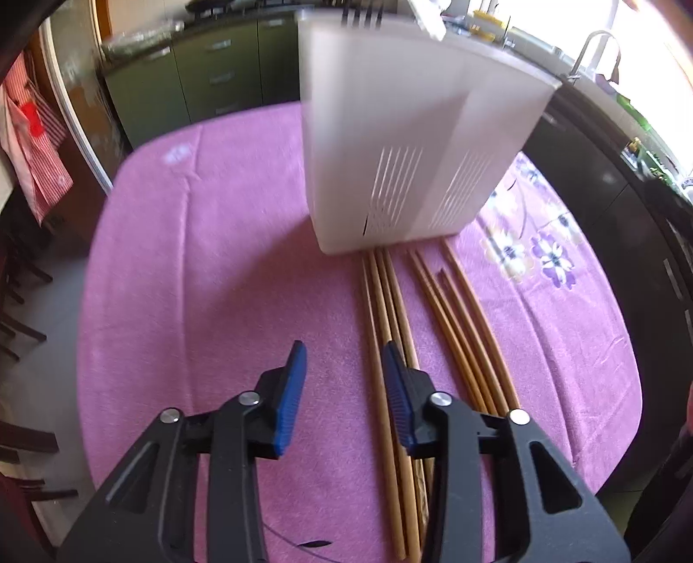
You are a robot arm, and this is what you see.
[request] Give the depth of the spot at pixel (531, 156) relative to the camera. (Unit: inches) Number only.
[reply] 24.2
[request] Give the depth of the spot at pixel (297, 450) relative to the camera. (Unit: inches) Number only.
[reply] 5.4
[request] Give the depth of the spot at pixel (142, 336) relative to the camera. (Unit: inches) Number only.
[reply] 6.2
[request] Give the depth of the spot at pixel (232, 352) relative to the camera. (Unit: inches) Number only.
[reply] 6.4
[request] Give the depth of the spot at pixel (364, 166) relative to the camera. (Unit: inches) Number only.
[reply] 4.9
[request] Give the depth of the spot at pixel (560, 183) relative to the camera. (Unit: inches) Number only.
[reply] 22.3
